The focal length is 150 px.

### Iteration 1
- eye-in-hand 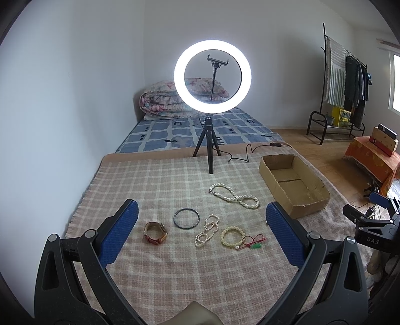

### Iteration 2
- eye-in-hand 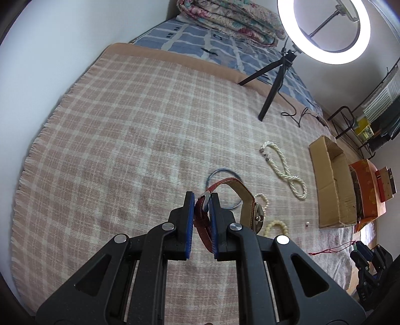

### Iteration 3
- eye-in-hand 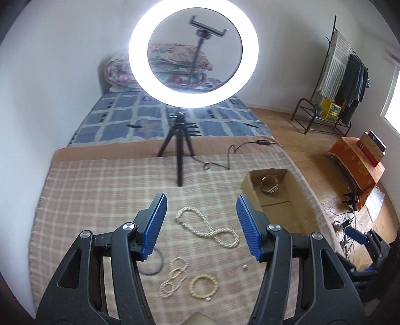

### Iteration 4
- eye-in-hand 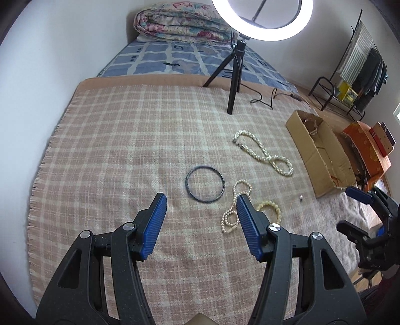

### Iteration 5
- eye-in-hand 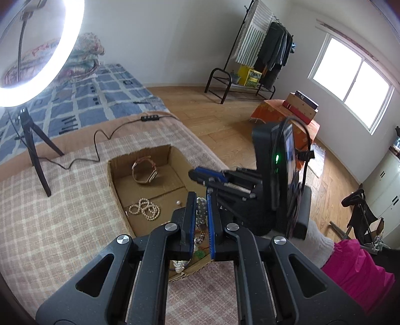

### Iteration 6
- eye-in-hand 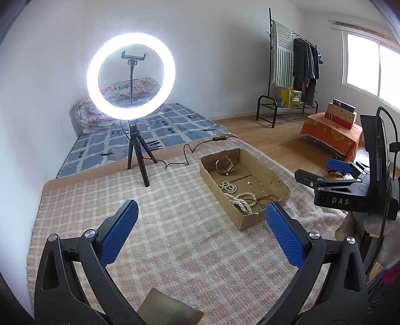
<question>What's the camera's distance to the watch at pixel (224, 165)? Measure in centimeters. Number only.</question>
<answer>53.3</answer>
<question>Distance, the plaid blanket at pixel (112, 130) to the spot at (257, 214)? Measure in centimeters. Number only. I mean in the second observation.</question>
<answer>24.4</answer>
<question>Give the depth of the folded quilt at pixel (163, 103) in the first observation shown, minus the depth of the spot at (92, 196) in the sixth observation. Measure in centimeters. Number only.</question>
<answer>75.8</answer>
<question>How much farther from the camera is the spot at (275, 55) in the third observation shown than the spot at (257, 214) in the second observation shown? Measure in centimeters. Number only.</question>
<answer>122.5</answer>
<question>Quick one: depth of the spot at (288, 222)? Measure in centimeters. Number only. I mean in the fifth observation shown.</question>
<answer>11.7</answer>
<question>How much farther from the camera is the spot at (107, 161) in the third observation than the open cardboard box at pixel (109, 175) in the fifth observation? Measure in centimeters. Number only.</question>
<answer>17.4</answer>
